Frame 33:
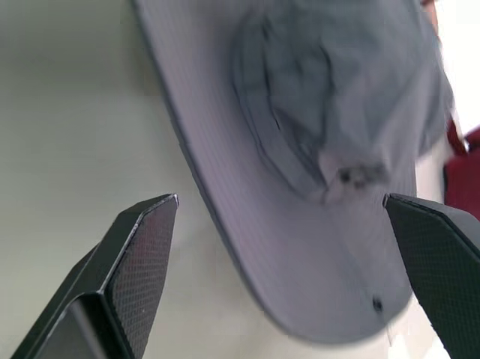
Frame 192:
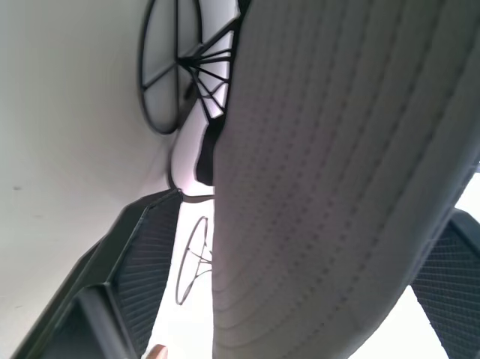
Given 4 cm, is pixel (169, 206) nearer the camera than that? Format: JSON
{"answer": false}
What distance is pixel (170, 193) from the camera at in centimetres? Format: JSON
{"answer_cm": 8.8}
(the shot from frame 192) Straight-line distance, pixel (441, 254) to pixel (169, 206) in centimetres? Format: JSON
{"answer_cm": 7.2}
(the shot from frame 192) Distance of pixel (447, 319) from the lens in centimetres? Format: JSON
{"answer_cm": 7.2}
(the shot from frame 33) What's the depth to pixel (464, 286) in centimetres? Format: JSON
{"answer_cm": 6.5}
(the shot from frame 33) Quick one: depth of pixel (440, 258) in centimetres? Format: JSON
{"answer_cm": 7.3}
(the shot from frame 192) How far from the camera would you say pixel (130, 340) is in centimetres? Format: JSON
{"answer_cm": 6.3}
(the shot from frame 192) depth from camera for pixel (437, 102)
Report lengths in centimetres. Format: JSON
{"answer_cm": 6.0}
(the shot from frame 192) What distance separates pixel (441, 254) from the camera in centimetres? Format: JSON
{"answer_cm": 7.3}
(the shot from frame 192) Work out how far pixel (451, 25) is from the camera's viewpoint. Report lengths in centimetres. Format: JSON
{"answer_cm": 6.3}
